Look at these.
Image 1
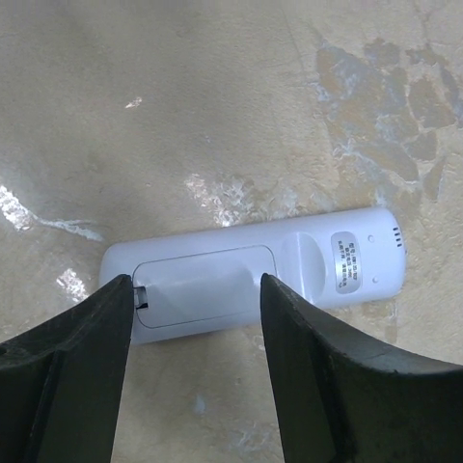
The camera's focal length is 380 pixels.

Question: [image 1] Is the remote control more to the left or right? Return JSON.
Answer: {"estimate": "right"}

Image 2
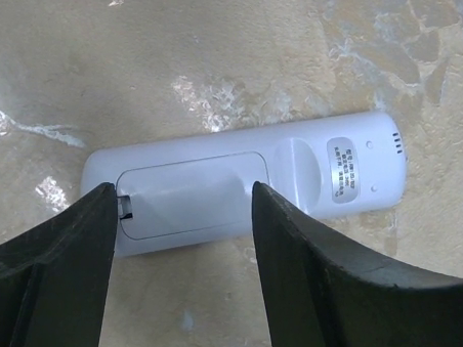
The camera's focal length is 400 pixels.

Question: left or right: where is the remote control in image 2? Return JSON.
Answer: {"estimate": "right"}

